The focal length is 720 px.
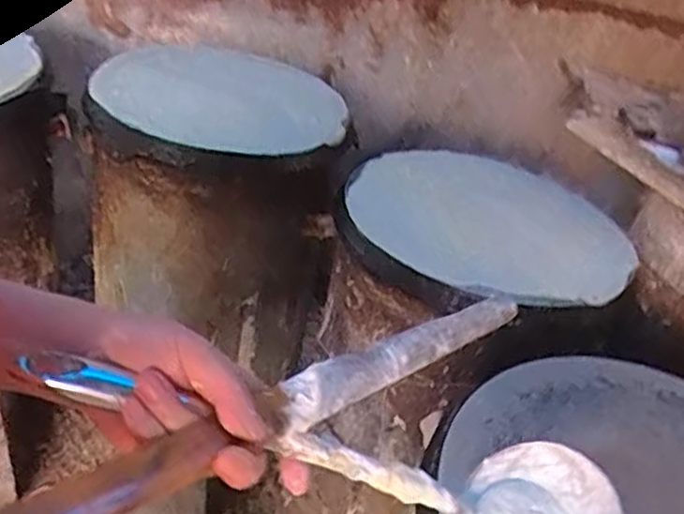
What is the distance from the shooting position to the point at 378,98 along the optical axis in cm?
143.9

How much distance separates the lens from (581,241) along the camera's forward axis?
0.913 metres

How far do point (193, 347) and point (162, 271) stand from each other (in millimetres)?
694

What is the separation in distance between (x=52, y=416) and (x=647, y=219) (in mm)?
1224

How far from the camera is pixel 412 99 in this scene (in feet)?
4.744

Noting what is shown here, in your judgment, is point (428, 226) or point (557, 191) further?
point (557, 191)

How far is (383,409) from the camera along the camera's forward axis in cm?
91.1

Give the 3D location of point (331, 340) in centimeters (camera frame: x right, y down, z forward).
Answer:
(-1.5, 11.5, 98.2)

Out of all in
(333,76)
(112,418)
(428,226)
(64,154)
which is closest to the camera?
(112,418)

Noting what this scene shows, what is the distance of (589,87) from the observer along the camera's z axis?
1.261 metres

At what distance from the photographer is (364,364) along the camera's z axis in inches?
17.07

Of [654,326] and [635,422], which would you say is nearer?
[635,422]

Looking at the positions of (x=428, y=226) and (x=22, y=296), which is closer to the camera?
(x=22, y=296)

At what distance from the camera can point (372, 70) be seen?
55.44 inches

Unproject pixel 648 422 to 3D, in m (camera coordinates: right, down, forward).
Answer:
(0.282, 0.152, 0.659)

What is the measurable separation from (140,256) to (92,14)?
56.8cm

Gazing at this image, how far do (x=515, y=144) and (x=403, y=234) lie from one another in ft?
2.176

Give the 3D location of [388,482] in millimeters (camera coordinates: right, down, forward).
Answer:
(26, 127, 403)

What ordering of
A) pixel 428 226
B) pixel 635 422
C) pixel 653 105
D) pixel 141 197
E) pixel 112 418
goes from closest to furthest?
pixel 112 418, pixel 635 422, pixel 428 226, pixel 141 197, pixel 653 105

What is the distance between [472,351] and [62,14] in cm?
101.2

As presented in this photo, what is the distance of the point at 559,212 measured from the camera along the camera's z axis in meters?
0.972

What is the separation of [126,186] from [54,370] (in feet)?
2.258

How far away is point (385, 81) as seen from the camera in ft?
4.651
